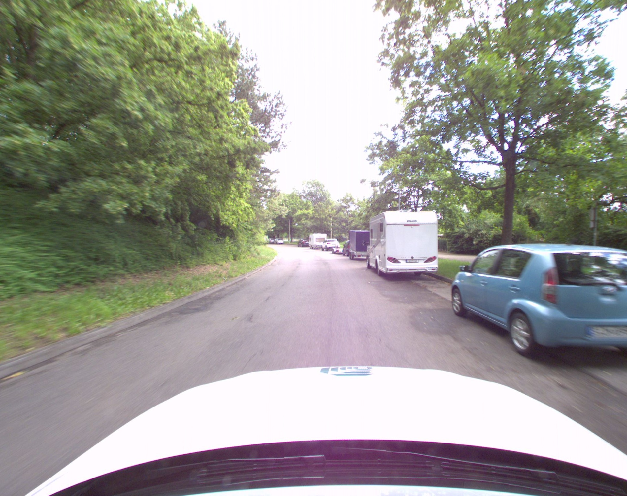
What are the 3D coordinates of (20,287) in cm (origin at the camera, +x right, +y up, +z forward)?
(-525, -71, 635)

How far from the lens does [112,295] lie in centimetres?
745

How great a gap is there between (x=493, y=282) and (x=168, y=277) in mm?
9470

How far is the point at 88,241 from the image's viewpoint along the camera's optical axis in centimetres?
866

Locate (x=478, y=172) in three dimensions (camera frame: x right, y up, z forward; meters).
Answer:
(8.80, 3.95, 16.10)

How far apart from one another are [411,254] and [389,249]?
92 cm

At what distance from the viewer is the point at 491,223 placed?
28.4 metres

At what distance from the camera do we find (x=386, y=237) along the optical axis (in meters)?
12.7

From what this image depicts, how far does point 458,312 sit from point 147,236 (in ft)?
35.0

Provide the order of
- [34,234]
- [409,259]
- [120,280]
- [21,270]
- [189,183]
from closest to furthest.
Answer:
[21,270], [34,234], [120,280], [189,183], [409,259]

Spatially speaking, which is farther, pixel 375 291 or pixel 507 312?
pixel 375 291

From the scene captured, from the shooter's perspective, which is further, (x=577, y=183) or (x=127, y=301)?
(x=577, y=183)

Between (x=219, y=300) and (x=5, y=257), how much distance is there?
4.39 metres

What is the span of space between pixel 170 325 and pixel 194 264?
7.76 m

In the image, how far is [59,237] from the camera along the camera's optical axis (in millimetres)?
8028

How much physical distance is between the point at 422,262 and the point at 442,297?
413 centimetres

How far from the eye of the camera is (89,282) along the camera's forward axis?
26.0ft

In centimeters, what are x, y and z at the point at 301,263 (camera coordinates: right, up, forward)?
(-70, -108, 2355)

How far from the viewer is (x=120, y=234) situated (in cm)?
1006

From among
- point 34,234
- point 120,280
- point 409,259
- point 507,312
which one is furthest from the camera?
point 409,259

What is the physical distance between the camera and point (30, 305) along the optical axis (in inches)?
234

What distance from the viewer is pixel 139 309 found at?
7.26 m

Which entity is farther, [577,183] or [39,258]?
[577,183]
